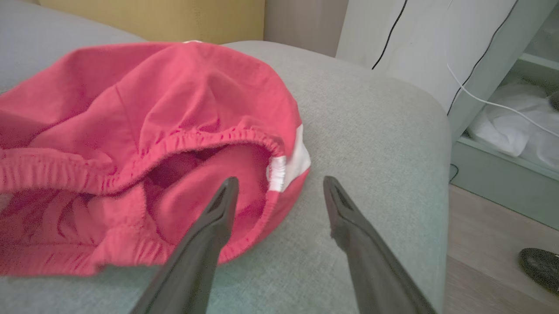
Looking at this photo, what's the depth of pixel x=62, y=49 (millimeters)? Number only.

396

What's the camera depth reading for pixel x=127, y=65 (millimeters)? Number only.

146

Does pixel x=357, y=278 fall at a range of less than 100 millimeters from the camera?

yep

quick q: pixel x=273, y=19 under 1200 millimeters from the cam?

yep

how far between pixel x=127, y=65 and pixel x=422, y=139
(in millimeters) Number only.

330

